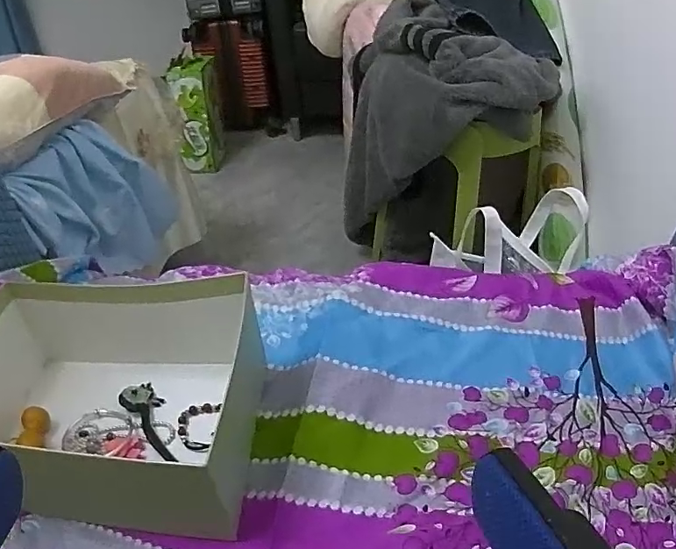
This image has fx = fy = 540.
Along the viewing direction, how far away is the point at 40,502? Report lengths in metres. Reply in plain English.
The z-distance from the camera to the point at 40,502 is 0.340 m.

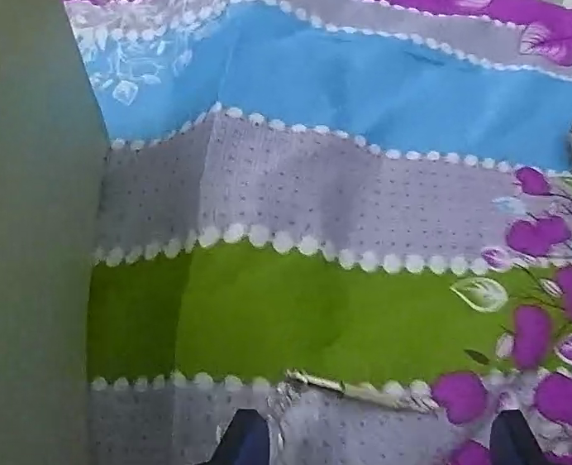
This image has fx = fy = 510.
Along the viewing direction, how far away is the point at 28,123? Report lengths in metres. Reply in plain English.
The z-distance from the camera to the point at 28,123 is 0.122 m.

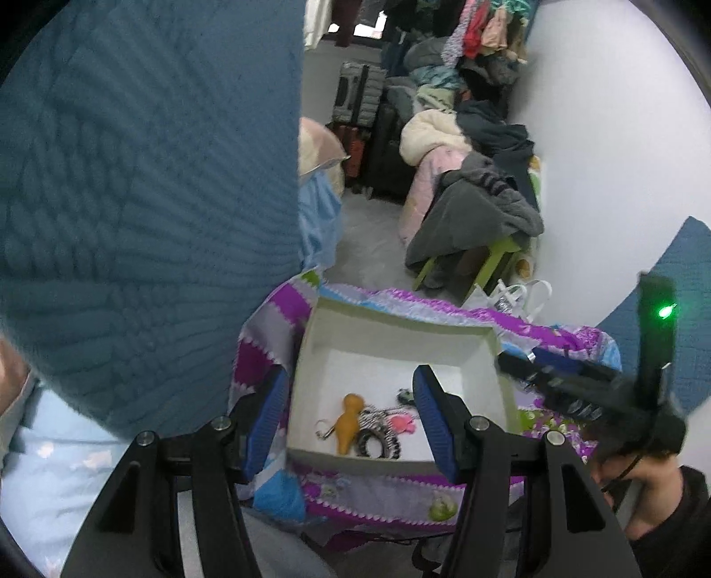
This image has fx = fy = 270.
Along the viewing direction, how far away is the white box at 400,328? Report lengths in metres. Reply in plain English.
The z-distance from the camera to the white box at 400,328 is 0.336 m.

